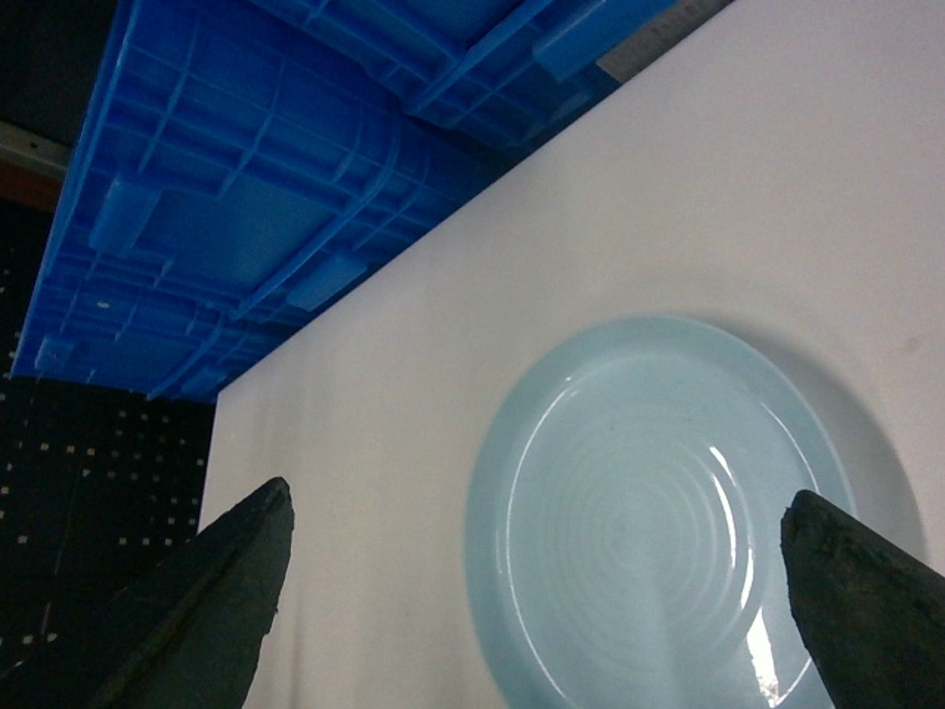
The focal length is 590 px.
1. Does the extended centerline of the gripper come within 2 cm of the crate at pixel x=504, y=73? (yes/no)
No.
